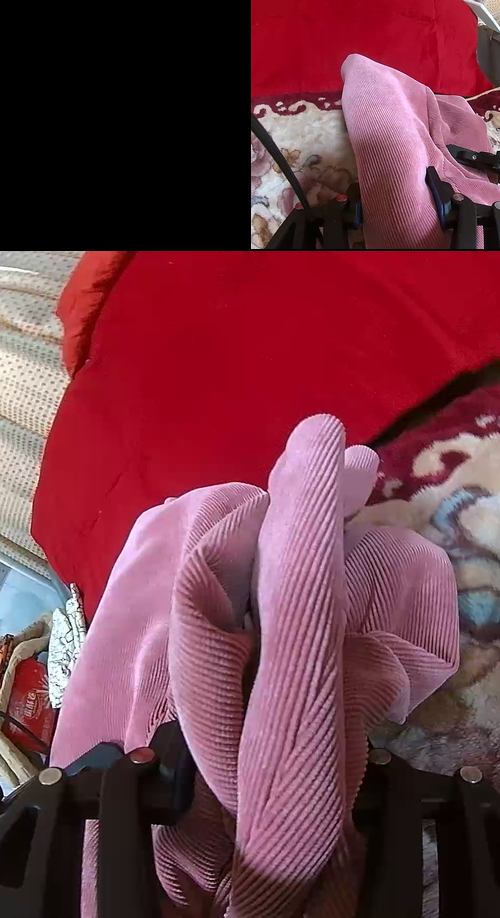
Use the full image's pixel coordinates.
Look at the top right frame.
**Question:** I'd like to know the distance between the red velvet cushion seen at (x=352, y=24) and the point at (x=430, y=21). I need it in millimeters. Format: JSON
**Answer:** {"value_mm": 267}

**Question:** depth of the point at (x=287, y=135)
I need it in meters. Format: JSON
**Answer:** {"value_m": 0.208}

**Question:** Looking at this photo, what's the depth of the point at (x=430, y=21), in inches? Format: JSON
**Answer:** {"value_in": 14.9}

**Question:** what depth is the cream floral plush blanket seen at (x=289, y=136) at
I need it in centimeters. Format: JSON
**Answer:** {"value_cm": 20.7}

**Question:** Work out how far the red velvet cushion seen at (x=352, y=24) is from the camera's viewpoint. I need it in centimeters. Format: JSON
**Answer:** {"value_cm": 34.7}

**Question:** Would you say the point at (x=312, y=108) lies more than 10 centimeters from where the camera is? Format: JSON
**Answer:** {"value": true}

